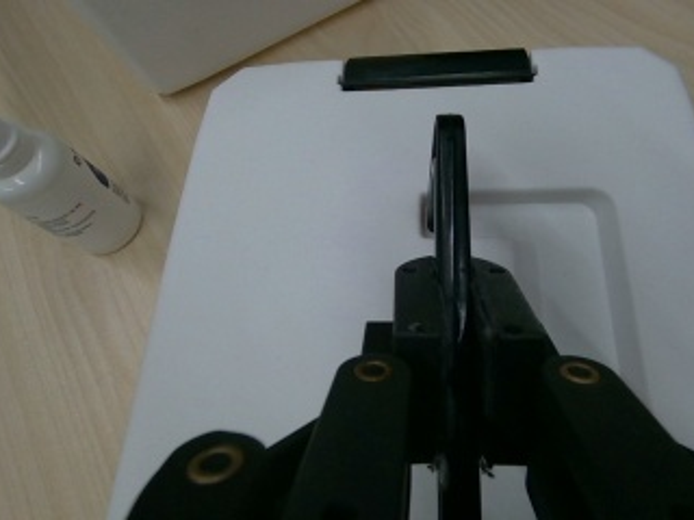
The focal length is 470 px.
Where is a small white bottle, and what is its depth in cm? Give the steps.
Pixel: (35, 176)
Opposite edges: (11, 209), (54, 139)
Size in the image = sqrt((54 - 11)**2 + (209 - 139)**2) = 82 px
Physical size ~ 2.9 cm
Depth = focal length * physical size / size in the image = 470 * 2.9 / 82 = 16.6 cm
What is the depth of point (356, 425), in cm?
6.0
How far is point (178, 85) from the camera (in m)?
0.229
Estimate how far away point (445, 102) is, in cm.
18.6
